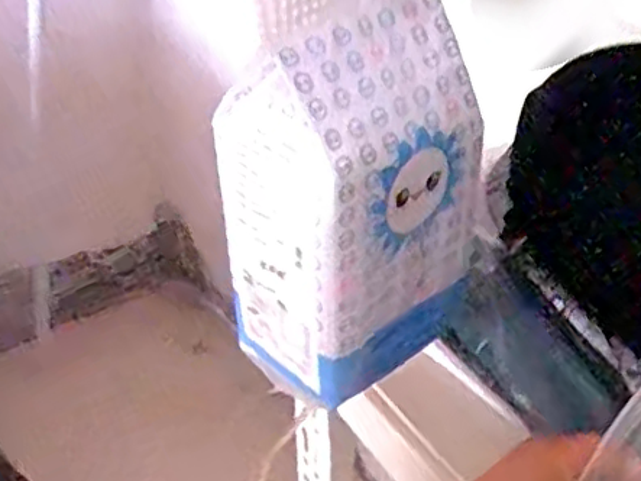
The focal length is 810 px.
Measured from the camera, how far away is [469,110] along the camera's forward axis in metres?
0.40

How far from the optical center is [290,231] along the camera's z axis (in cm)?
38.6

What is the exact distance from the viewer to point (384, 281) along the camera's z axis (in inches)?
16.02

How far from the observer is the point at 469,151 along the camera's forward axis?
0.41 m

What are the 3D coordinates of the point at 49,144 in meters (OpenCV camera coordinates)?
(-0.411, -0.147, 1.264)

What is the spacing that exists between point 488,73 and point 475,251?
11.6 centimetres

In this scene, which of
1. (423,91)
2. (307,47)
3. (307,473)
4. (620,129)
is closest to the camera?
(307,47)

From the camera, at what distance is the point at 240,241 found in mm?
420

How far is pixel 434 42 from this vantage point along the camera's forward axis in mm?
390

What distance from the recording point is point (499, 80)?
52.6 cm

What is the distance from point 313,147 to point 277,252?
6.8cm

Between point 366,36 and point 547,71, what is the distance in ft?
0.69

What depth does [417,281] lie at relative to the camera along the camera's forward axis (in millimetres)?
427

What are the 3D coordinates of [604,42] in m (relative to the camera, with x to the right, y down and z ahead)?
(0.185, -0.129, 0.521)

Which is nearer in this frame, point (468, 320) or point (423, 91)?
point (423, 91)

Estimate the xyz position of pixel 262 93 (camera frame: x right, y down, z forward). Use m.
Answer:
(-0.027, -0.068, 0.378)

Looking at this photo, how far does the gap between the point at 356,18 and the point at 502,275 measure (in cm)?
20.5

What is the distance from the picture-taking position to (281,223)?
389mm

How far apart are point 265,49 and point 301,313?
13.2 centimetres

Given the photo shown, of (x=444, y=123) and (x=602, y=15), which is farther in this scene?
(x=602, y=15)

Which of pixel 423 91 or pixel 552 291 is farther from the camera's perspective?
pixel 552 291

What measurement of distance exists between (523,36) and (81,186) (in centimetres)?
110.3

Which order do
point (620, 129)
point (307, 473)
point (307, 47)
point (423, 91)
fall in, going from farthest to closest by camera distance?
point (307, 473), point (620, 129), point (423, 91), point (307, 47)
